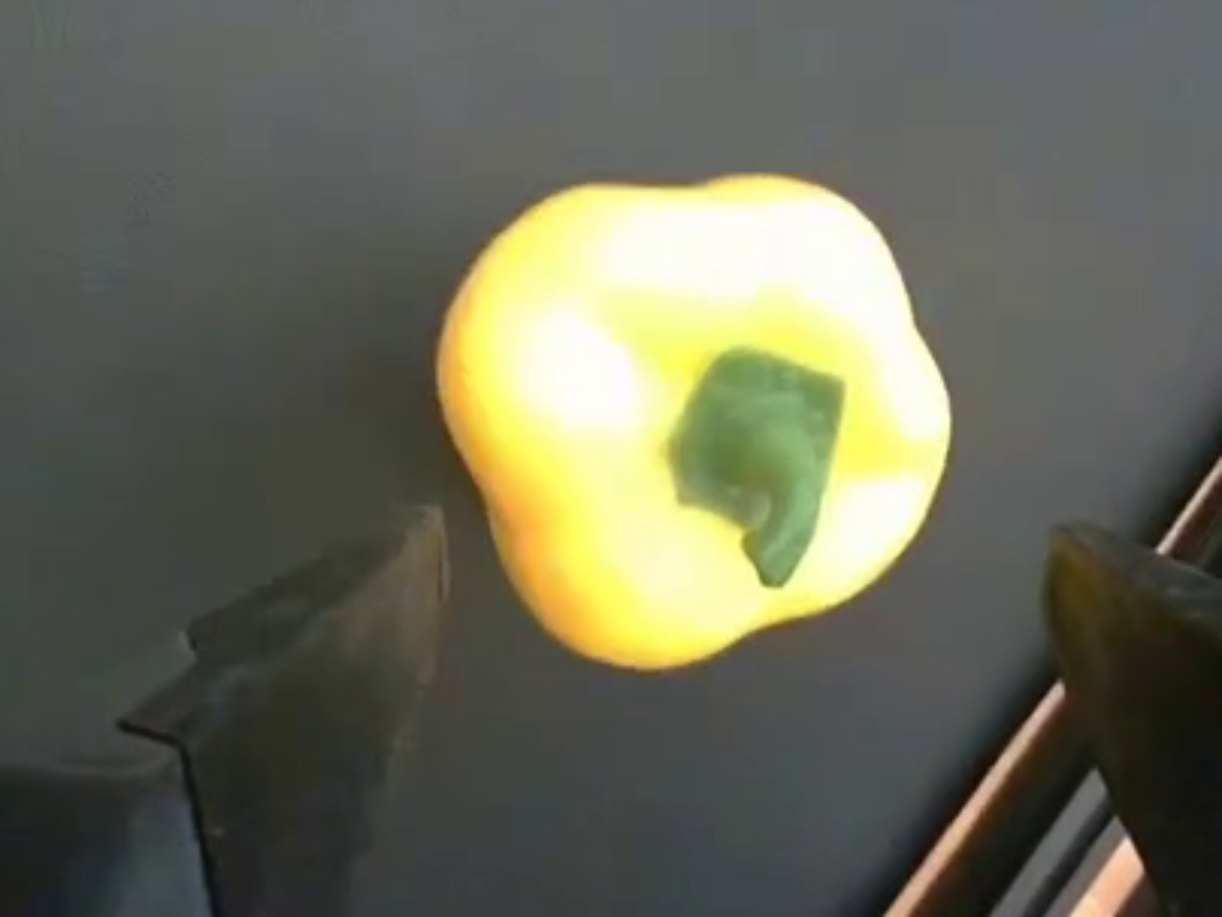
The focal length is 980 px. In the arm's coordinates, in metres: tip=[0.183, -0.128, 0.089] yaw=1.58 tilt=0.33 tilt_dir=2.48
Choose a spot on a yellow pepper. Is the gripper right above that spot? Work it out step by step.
Yellow pepper: at (691, 416)
Spot straight below the gripper: (700, 500)
Gap right in the picture ≈ -0.002 m
Gap up in the picture ≈ 0.011 m
Picture right, in the arm's axes = (cos(yaw), sin(yaw)) = (cos(1.58), sin(1.58)) = (-0.009, 1.000)
Picture up, in the arm's axes = (-sin(yaw), cos(yaw)) = (-1.000, -0.009)
Move = gap right × picture right + gap up × picture up = -0.002 × (-0.009, 1.000) + 0.011 × (-1.000, -0.009) = (-0.011, -0.002) m
New position = tip + move = (0.183, -0.128) + (-0.011, -0.002) = (0.172, -0.130) m
Distance to move = √((-0.011)² + (-0.002)²) = 0.011 m
Lined up (within 0.02 m)? 0.011 < 0.02, so yes
